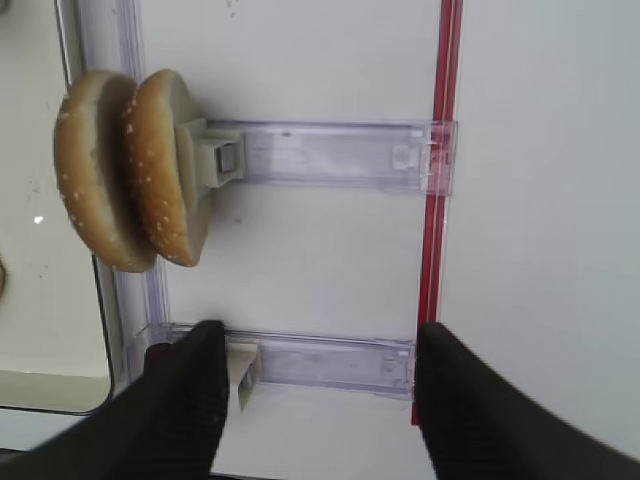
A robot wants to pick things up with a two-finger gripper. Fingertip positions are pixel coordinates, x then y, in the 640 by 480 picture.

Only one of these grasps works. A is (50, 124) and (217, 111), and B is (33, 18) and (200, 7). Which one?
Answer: A

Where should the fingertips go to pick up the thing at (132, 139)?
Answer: [[52, 123], [232, 218]]

